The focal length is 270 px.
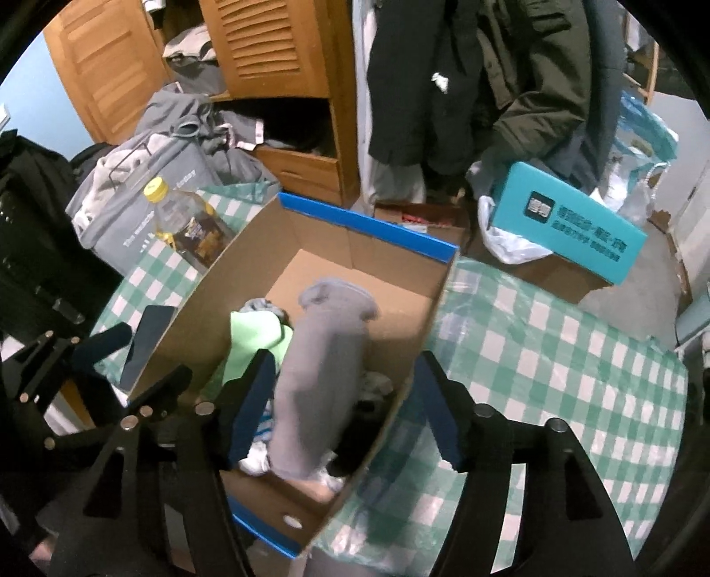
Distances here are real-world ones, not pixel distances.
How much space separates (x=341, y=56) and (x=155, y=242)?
0.606 meters

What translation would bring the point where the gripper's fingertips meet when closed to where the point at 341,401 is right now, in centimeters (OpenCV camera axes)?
(-0.3, 6.4, 9.6)

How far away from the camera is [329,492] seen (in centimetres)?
23.6

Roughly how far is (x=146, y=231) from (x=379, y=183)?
598 mm

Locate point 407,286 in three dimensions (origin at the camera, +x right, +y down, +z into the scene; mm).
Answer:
(81, -1, 340)

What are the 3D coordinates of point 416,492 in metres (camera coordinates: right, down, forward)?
(0.077, 0.217, 0.221)

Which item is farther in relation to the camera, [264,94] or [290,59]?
[264,94]

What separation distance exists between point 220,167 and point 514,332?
0.890 meters

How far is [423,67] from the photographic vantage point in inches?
13.97

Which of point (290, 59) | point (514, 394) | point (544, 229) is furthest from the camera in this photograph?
point (290, 59)

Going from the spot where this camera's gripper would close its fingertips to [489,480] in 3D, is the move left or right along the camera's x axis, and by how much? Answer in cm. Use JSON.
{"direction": "right", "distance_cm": 3.4}

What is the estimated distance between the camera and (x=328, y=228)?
32.5 centimetres

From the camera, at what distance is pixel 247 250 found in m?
0.311

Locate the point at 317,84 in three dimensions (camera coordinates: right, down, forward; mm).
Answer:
(-63, -497, 537)

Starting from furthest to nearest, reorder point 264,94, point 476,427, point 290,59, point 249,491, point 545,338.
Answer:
point 264,94
point 290,59
point 545,338
point 249,491
point 476,427

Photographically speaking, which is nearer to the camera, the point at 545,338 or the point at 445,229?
the point at 545,338

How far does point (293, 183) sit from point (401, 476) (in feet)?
2.976

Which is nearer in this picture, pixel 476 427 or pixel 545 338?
pixel 476 427

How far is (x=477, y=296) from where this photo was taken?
0.321 meters

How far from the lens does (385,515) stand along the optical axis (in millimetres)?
210

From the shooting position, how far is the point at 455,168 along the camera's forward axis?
485 millimetres

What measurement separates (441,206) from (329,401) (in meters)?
0.688

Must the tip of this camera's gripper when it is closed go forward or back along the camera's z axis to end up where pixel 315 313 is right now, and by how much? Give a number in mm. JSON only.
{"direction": "forward", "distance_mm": 144}

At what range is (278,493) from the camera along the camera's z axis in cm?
23.4

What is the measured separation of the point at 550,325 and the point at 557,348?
0.110ft

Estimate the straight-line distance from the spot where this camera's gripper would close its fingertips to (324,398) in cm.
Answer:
10.6

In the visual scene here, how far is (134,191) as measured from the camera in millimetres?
409
